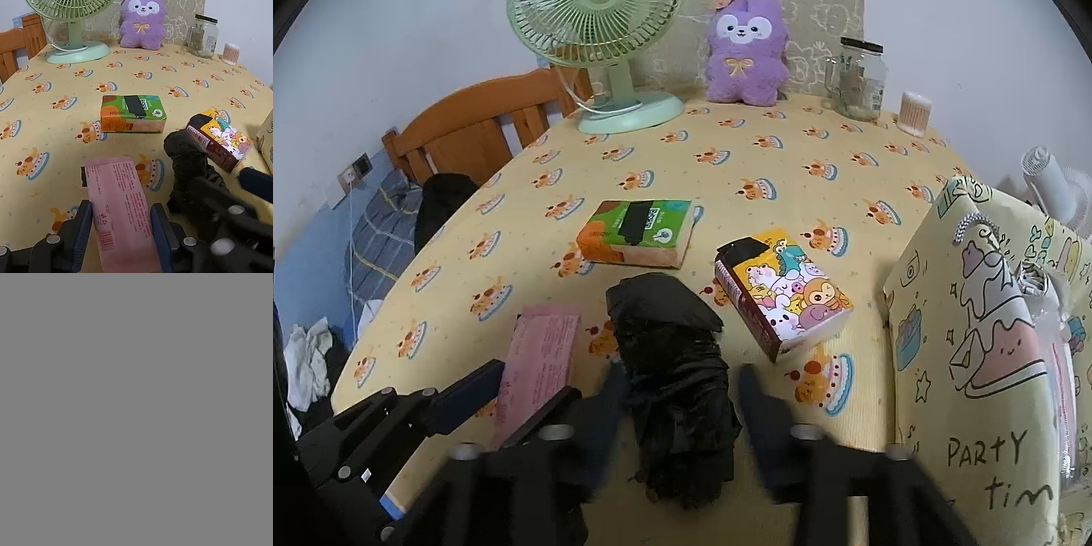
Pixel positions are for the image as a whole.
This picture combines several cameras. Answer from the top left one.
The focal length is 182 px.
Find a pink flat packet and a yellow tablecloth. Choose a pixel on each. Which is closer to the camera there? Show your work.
Pink flat packet: at (121, 204), depth ≈ 12.2 cm
Yellow tablecloth: at (15, 183), depth ≈ 15.8 cm
Depths: 12.2 < 15.8
Closer: pink flat packet
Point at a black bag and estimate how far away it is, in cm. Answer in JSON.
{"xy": [185, 160], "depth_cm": 12.5}
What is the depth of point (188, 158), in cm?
12.4
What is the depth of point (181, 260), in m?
0.068
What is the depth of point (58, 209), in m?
0.144
